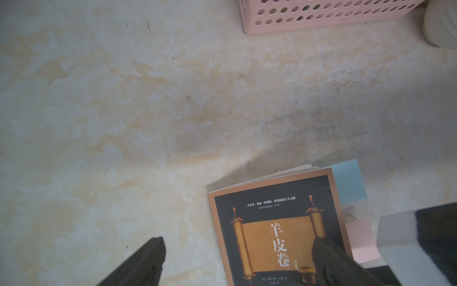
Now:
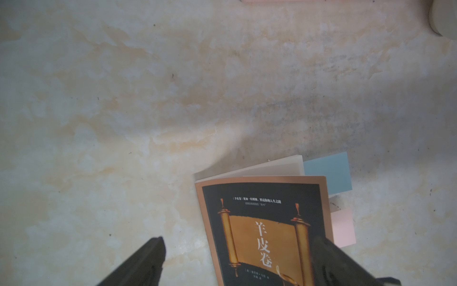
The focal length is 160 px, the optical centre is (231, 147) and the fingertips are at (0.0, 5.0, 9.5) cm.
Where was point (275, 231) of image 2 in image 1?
[291, 227]
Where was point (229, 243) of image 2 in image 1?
[243, 253]
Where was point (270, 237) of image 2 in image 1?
[286, 235]
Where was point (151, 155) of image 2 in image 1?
[167, 168]
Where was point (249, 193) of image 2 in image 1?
[262, 197]
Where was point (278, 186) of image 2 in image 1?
[291, 184]
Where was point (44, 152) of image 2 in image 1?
[76, 168]
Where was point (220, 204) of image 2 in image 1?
[232, 213]
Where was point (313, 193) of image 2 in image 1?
[323, 184]
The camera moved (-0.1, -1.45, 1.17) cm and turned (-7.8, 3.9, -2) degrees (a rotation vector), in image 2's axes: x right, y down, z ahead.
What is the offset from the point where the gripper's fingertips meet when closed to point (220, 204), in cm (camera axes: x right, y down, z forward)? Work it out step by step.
Same point in image 1: (232, 213)
Lens distortion: small
With the camera's turn undone = (232, 213) rotated by (7.8, -3.9, 2) degrees = (219, 189)
Disparity in y = 189 - 204 = -15 px
Pixels from centre = 189 - 147 = 42 px
Depth = (focal length * move down - pixels from centre * move ahead) / disparity = (160 * (-1.45) - 42 * 1.17) / (-15) = (-232 - 49.14) / (-15) = -281.14 / (-15) = 18.7 cm
Right of the camera ≈ -1.4 cm
Down from the camera ≈ 6.1 cm
From the fingertips = (right, down, depth) - fingertips = (-1.4, 6.1, 18.7) - (0.0, 5.0, 9.5) = (-1.4, 1.1, 9.2) cm
Between the fingers? no
